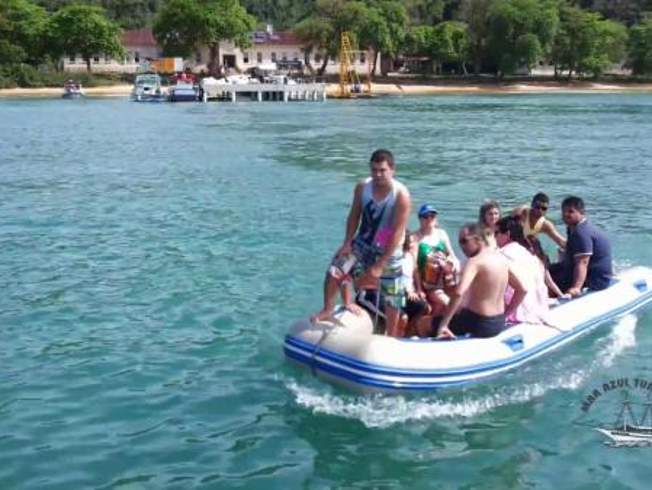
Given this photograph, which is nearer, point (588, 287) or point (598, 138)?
point (588, 287)

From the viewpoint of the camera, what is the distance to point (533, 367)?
9.70 meters

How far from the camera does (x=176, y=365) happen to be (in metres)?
9.72

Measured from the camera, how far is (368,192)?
838 cm

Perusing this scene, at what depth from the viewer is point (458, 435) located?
8.01 meters

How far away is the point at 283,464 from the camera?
7.42 metres

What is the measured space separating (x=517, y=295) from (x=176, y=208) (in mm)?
12449

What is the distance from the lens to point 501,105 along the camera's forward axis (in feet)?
238

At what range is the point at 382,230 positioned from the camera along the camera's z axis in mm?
8314

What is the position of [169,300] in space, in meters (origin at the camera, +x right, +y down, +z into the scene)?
(-2.38, 0.84, 12.31)

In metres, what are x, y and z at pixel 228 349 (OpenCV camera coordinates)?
(-1.23, 1.32, 10.27)

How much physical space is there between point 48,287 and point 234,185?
38.4ft

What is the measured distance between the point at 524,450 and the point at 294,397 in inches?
95.9

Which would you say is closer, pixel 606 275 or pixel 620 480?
pixel 620 480

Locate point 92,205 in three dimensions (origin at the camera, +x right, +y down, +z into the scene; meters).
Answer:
(-5.96, -1.00, 20.59)

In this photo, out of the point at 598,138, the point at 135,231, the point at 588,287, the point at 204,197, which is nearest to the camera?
the point at 588,287

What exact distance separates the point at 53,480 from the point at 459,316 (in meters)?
4.61

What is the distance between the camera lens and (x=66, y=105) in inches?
2757

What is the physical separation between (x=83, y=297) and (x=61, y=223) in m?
6.38

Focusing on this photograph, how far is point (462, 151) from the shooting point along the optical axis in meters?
33.6

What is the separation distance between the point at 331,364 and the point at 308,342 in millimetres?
415

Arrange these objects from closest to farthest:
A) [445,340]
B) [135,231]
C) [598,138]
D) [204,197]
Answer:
[445,340] < [135,231] < [204,197] < [598,138]

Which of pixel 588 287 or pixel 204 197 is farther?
pixel 204 197
